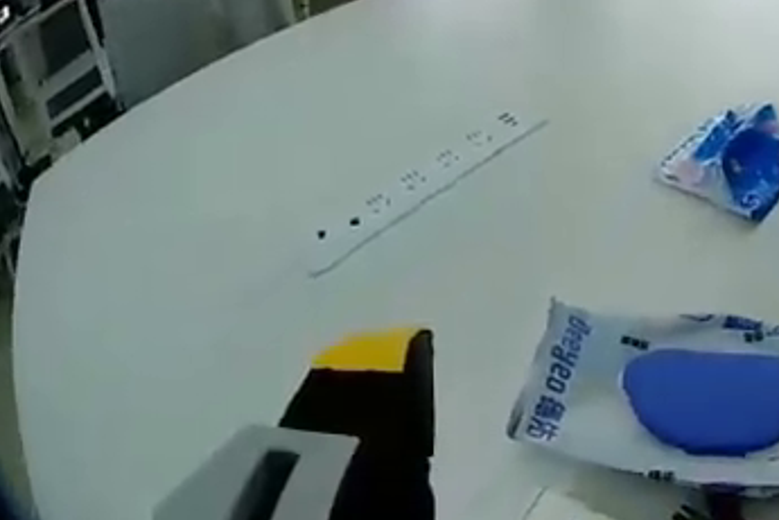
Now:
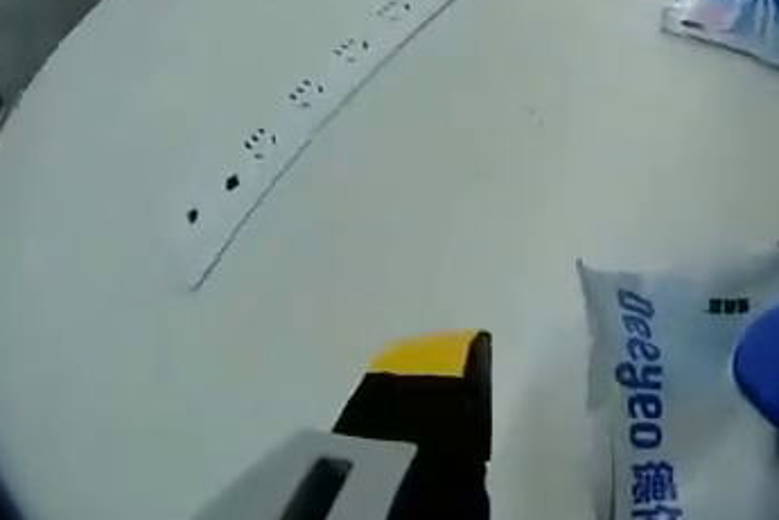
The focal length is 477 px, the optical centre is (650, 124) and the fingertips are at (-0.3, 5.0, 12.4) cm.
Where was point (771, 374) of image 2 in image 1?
[642, 379]
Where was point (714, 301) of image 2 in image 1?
[626, 337]
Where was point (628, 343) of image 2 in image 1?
[564, 338]
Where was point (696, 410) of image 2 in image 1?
[590, 384]
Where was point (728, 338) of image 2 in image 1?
[626, 357]
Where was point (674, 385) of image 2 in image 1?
[582, 367]
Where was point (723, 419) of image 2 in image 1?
[605, 394]
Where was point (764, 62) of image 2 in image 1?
[719, 208]
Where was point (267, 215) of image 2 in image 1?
[365, 258]
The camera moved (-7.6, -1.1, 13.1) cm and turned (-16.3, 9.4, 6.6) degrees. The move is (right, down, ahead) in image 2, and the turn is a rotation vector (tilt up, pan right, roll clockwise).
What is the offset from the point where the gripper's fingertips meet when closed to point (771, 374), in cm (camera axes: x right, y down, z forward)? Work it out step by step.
In image 1: (642, 379)
Lens distortion: noticeable, but triangulation still works here
With the camera's turn undone = (642, 379) rotated by (16.3, -9.4, -6.6) degrees = (587, 229)
Parallax in x = 587 - 771 = -184 px
Pixels from centre = 587 - 650 = -63 px
Depth = (focal length * move right - pixels from centre * move ahead) / parallax = (477 * (-7.6) - (-63) * 13.1) / (-184) = (-3625.2 - (-825.3)) / (-184) = -2799.9 / (-184) = 15.2 cm
Right of the camera ≈ 4.4 cm
Down from the camera ≈ 9.1 cm
Offset = (right, down, depth) - fingertips = (4.4, 9.1, 15.2) - (-0.3, 5.0, 12.4) = (4.7, 4.1, 2.8) cm
Between the fingers? no
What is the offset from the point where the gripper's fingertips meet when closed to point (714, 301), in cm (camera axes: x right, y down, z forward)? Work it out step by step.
In image 1: (626, 337)
Lens distortion: noticeable, but triangulation still works here
With the camera's turn undone = (626, 337) rotated by (16.3, -9.4, -6.6) degrees = (567, 197)
Parallax in x = 567 - 714 = -147 px
Pixels from centre = 567 - 650 = -83 px
Depth = (focal length * move right - pixels from centre * move ahead) / parallax = (477 * (-7.6) - (-83) * 13.1) / (-147) = (-3625.2 - (-1087.3)) / (-147) = -2537.9 / (-147) = 17.3 cm
Right of the camera ≈ 2.5 cm
Down from the camera ≈ 6.8 cm
Offset = (right, down, depth) - fingertips = (2.5, 6.8, 17.3) - (-0.3, 5.0, 12.4) = (2.8, 1.8, 4.9) cm
Between the fingers? no
